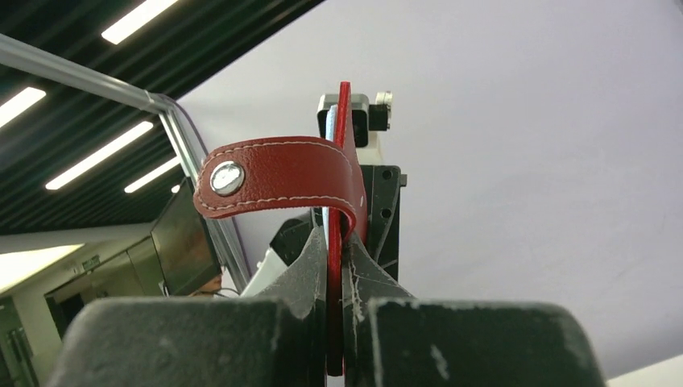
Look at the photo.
Q: I need to know: is the spot at pixel (178, 201) nearer the camera than the spot at pixel (137, 293) is? Return JSON.
A: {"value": true}
Q: Give an estimate of the distance between the spot at pixel (458, 130) and the spot at pixel (137, 293). Use cm. Return JSON.
A: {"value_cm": 495.4}
Q: between the spot at pixel (107, 197) and the spot at pixel (223, 196) which is further from camera
Return JSON.
A: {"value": "spot at pixel (107, 197)"}
